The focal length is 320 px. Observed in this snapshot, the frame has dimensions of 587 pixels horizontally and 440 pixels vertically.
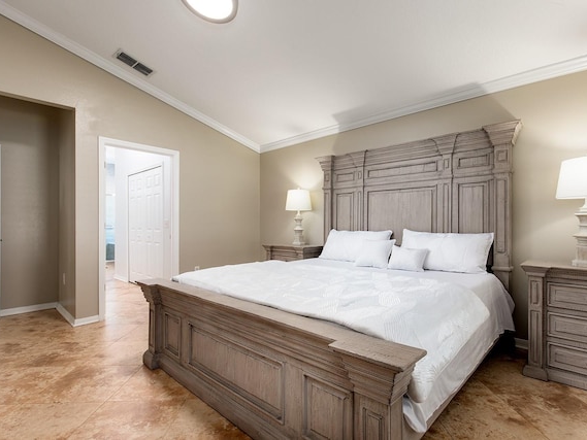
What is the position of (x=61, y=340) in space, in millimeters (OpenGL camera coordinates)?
(-2147, -1118, -3063)

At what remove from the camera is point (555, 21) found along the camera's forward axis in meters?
2.14

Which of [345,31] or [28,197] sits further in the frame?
[28,197]

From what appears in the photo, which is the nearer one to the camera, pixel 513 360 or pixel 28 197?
pixel 513 360

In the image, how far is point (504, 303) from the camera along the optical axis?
8.13 ft

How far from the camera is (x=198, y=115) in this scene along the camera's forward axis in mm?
4460

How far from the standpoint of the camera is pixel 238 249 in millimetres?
4959

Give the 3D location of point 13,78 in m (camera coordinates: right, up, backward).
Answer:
(-2.66, 1.35, -3.16)

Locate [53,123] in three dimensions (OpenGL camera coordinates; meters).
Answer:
(-3.08, 1.25, -4.25)

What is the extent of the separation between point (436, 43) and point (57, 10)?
133 inches

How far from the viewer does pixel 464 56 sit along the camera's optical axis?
102 inches

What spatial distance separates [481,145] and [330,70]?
155cm

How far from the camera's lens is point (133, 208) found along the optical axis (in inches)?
224

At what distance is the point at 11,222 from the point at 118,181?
7.79ft

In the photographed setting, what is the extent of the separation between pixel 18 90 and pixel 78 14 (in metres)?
0.94

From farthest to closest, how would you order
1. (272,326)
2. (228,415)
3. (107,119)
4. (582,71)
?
(107,119), (582,71), (228,415), (272,326)

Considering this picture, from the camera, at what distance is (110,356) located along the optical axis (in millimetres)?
2683

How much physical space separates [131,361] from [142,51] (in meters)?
2.96

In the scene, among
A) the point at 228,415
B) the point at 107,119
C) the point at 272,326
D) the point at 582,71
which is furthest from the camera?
the point at 107,119

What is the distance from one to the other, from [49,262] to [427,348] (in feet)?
15.5

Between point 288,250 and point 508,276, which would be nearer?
point 508,276

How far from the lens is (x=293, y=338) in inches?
54.3

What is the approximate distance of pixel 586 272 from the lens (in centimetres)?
205
